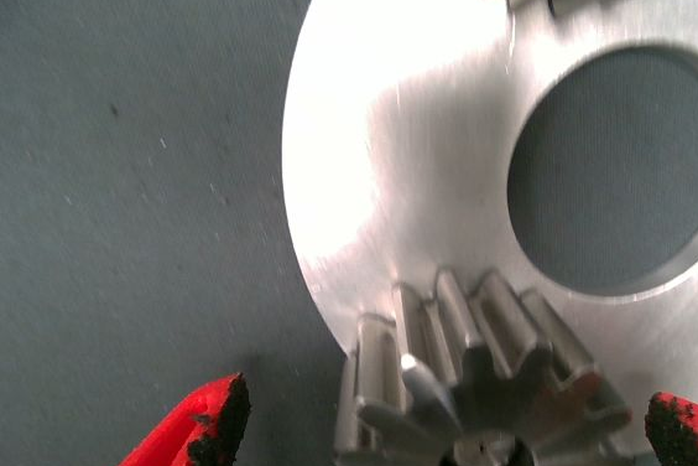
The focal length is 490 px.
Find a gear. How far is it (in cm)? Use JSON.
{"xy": [479, 415], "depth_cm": 7.6}
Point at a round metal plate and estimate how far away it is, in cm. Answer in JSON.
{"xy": [418, 81], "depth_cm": 8.8}
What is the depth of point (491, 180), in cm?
9.6
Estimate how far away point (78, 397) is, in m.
0.11
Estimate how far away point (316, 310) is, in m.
0.11
